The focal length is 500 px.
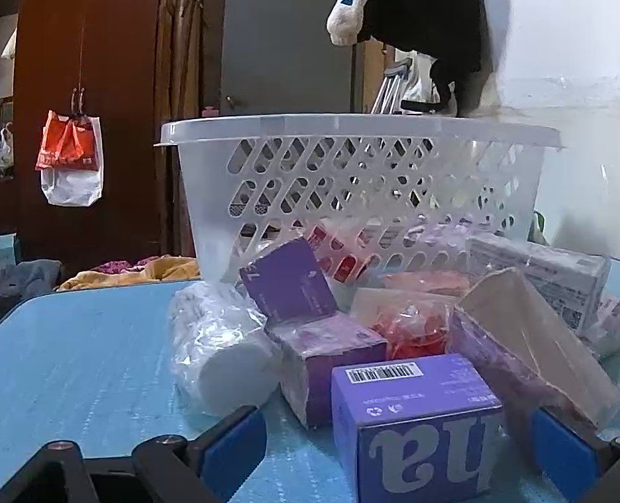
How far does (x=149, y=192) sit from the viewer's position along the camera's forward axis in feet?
7.73

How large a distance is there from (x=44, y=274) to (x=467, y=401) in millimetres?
1446

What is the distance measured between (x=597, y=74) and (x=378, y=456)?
41.66 inches

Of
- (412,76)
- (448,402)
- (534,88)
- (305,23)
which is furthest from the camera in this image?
(305,23)

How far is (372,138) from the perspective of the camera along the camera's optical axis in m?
0.30

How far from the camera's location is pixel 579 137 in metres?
0.97

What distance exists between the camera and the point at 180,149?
0.30 m

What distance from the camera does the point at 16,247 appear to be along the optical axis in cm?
217.7

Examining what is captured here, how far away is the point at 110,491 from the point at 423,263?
274 mm

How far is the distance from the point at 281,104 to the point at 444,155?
8.279 feet

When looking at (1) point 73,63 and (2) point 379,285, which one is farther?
(1) point 73,63

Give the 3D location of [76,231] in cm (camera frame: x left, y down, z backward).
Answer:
(118.2, -12.0, -228.9)

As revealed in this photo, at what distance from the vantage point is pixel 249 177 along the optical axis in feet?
0.99

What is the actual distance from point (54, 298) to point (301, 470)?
305mm

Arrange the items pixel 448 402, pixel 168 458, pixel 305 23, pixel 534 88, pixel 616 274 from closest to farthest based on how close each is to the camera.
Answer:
pixel 168 458 → pixel 448 402 → pixel 616 274 → pixel 534 88 → pixel 305 23

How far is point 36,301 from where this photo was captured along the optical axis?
1.239ft

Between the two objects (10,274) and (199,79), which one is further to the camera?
(199,79)

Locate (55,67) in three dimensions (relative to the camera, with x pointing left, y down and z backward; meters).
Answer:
(1.290, -0.922, -2.101)

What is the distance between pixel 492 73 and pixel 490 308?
135.0 centimetres

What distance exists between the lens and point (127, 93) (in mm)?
2223

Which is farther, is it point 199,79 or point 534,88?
point 199,79

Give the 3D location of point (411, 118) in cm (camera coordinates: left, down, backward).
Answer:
(-6.0, -8.3, -29.1)

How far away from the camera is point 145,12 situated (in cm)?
214.5
